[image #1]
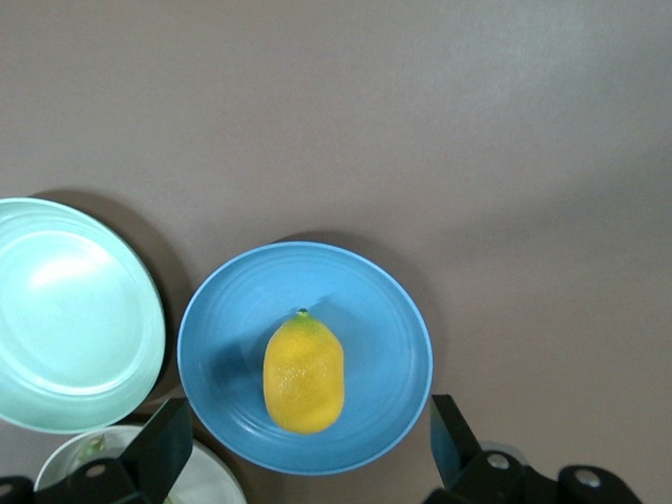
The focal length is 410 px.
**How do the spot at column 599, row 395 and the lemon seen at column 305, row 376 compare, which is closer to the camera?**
the lemon seen at column 305, row 376

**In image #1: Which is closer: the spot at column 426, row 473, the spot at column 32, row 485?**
the spot at column 32, row 485

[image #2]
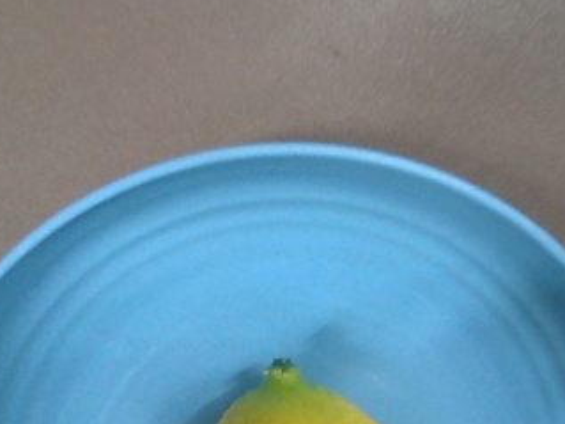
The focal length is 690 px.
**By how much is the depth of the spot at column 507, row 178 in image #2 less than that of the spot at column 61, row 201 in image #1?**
5 in

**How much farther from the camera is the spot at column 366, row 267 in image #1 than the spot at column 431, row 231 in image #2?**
5 in

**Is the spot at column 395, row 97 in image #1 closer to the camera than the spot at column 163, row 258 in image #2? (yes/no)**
no

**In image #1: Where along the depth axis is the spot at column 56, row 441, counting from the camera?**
15 in

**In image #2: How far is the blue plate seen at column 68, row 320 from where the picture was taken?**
7 in

